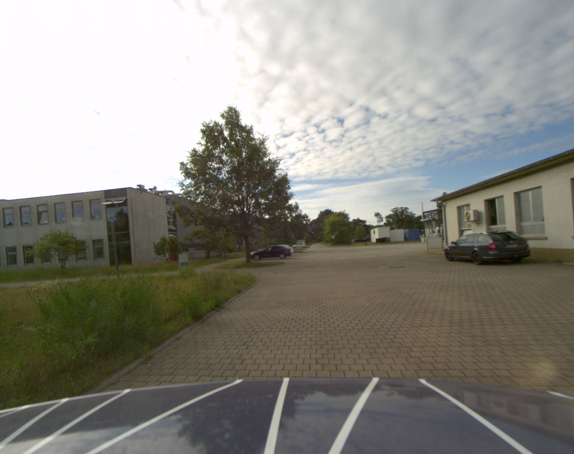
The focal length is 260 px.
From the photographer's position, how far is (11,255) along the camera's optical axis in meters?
27.2

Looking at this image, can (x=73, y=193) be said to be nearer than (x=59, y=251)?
No

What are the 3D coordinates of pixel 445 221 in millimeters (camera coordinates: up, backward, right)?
(361, -20380, 12160)

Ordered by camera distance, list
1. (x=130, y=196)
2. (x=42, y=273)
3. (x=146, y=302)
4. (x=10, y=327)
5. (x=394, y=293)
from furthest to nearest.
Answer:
1. (x=130, y=196)
2. (x=42, y=273)
3. (x=394, y=293)
4. (x=10, y=327)
5. (x=146, y=302)

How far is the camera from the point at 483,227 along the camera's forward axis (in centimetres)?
1579

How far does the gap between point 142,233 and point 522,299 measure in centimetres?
2879

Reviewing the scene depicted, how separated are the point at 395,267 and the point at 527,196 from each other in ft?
22.5

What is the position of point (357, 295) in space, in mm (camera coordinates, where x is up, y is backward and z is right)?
(-2018, -7579, 2053)

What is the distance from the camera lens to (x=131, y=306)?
14.2 ft

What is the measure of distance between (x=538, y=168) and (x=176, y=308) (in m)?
14.8

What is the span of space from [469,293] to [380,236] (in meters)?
54.3

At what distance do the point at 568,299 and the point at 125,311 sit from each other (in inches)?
357

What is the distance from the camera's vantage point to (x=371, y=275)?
40.4 ft

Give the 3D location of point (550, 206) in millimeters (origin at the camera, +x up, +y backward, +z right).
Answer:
(851, -11274, 11154)

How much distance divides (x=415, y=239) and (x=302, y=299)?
56.2 m

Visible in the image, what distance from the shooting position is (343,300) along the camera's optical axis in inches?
281

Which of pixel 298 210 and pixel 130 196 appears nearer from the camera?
pixel 130 196

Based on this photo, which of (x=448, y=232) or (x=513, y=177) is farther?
(x=448, y=232)

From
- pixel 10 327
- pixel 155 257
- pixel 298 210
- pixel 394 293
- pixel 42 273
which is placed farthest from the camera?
pixel 298 210

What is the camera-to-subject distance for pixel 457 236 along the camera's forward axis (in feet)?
61.7

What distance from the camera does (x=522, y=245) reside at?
10767 mm

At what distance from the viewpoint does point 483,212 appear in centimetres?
1577

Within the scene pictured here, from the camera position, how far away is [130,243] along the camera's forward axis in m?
26.2
